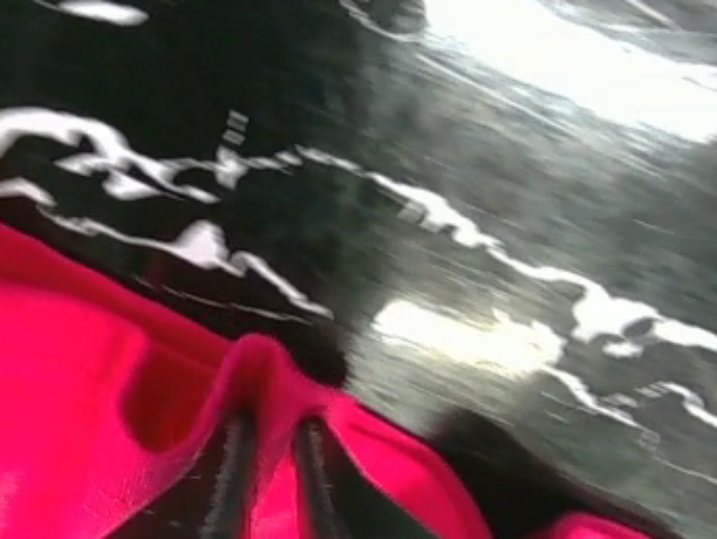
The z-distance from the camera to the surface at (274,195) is 0.130m.
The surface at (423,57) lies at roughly 0.121m from the camera.
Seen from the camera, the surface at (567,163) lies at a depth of 0.131m.
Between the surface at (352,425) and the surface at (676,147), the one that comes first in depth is the surface at (676,147).
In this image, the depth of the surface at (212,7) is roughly 0.115m.
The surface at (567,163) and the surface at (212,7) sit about 0.058m from each other.
